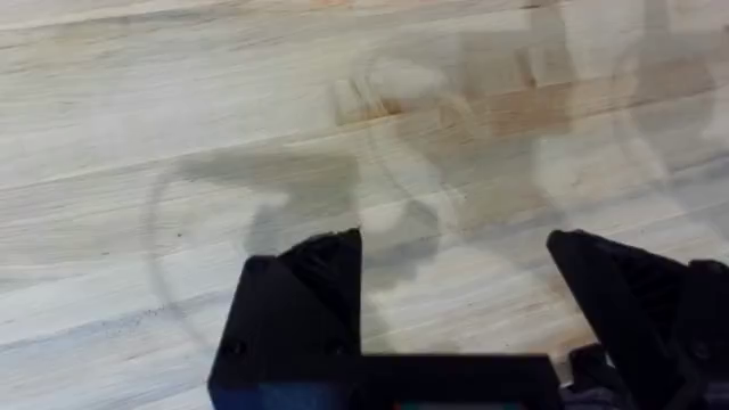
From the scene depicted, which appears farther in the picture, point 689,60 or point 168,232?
point 689,60

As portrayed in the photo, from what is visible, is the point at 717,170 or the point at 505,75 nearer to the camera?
the point at 505,75

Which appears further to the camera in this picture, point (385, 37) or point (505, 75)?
point (505, 75)

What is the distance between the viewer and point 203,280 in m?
0.414

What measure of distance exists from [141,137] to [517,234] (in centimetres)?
41.4

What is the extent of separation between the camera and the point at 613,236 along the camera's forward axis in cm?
51.0

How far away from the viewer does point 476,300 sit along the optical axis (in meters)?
0.477

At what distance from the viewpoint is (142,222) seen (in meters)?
0.401

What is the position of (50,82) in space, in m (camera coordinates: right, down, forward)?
(-0.285, -0.116, 0.381)

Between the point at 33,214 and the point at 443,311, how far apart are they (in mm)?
419

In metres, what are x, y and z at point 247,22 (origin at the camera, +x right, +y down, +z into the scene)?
(-0.113, -0.186, 0.413)

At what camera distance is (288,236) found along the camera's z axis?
1.410ft

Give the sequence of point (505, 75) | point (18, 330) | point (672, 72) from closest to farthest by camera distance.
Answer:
point (18, 330) → point (505, 75) → point (672, 72)

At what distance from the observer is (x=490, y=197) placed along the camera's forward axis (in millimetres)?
475

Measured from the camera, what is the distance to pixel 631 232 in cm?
51.5

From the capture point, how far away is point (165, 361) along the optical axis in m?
0.410

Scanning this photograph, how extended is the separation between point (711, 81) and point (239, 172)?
595 millimetres

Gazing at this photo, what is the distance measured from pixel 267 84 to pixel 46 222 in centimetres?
24.3

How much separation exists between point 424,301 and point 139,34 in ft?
1.296

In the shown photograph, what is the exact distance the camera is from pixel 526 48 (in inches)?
18.76

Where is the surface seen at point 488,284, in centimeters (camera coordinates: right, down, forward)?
(14.6, 8.6, 47.8)

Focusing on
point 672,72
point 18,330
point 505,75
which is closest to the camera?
point 18,330

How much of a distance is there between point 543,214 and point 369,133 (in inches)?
9.02
